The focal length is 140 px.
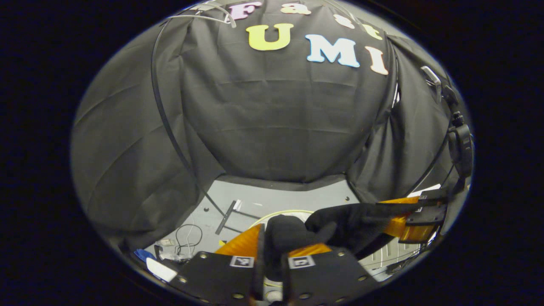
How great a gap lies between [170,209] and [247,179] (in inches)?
25.04

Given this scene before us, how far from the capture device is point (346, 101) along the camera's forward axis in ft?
1.98

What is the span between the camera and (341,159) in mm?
810

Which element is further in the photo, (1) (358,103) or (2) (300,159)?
(2) (300,159)

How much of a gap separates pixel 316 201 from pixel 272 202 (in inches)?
12.21

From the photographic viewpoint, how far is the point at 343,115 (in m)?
0.65

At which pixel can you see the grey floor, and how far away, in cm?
[288, 198], 90.4 cm

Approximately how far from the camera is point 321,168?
864 mm

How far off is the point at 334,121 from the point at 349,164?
14.59 inches

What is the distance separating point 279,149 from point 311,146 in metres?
0.20

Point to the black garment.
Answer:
[340,221]

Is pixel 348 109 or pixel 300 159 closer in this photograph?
pixel 348 109

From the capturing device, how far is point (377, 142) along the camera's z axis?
25.53 inches

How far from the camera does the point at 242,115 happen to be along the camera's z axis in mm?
743

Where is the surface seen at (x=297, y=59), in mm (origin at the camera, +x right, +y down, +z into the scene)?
(133, -550, 519)

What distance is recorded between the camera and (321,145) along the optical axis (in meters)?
0.77

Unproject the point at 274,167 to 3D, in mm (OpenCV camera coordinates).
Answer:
(26, 98, 940)

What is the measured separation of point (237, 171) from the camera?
3.371ft

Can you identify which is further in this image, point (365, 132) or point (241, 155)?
point (241, 155)
